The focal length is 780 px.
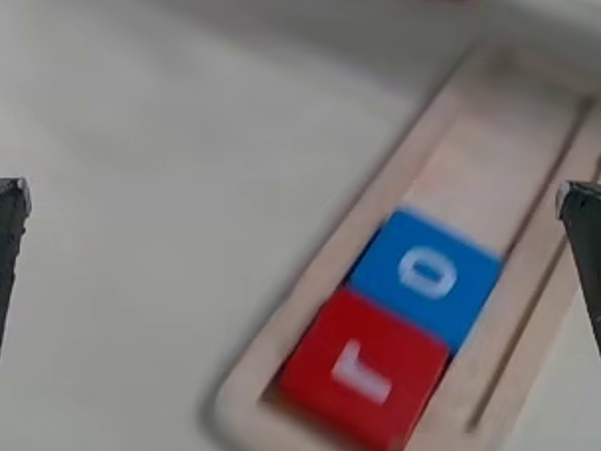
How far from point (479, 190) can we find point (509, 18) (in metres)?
0.084

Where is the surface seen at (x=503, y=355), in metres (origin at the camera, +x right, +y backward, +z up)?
(0.049, -0.200, -0.031)

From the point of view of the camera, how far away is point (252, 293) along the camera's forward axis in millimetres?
200

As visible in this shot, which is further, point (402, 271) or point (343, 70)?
point (343, 70)

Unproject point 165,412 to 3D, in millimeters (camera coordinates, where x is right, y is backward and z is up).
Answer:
(-30, -177, -42)

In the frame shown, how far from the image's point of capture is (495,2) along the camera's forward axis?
11.12 inches

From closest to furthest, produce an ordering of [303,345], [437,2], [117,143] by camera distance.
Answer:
[303,345], [117,143], [437,2]

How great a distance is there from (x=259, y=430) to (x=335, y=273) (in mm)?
45

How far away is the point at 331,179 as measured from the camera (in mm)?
226

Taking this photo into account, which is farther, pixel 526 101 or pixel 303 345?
pixel 526 101

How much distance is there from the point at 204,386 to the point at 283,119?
89mm

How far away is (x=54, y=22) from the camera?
0.243 meters

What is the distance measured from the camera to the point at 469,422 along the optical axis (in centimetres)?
18.8

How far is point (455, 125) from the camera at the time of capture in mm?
241

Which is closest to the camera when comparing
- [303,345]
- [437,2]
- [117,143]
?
[303,345]

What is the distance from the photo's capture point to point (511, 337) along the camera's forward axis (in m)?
0.202

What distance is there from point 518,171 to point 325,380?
0.305 ft

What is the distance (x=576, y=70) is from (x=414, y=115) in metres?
0.063

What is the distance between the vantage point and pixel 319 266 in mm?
203

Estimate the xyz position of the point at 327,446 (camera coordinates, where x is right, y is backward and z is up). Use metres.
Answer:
(0.005, -0.178, -0.048)

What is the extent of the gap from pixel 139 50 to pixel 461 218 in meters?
0.111

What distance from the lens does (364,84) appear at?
249 mm
